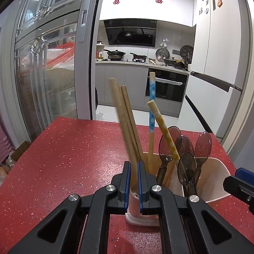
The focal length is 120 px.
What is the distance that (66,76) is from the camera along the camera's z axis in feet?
1.903

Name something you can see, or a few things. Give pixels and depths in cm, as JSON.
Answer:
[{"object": "red speckled table", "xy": [65, 156], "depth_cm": 31.7}]

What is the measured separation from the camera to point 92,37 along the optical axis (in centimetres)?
35.9

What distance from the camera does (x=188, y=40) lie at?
1.558 metres

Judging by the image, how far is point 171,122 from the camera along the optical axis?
169.9 cm

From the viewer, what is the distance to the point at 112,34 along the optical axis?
5.868 ft

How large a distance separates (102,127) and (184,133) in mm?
340

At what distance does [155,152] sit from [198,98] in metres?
0.715

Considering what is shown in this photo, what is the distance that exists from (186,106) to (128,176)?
1.214m

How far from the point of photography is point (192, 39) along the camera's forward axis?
1525 mm

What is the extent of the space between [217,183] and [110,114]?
5.661 ft

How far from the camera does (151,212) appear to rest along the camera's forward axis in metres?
0.062

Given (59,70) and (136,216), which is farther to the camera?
(59,70)

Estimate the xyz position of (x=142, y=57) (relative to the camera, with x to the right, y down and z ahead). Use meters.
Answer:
(0.237, -1.153, 1.745)

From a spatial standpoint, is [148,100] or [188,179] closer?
[188,179]

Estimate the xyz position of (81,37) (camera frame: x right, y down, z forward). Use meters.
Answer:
(-0.178, -0.341, 0.340)

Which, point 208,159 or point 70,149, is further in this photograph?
point 70,149

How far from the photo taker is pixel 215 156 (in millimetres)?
339
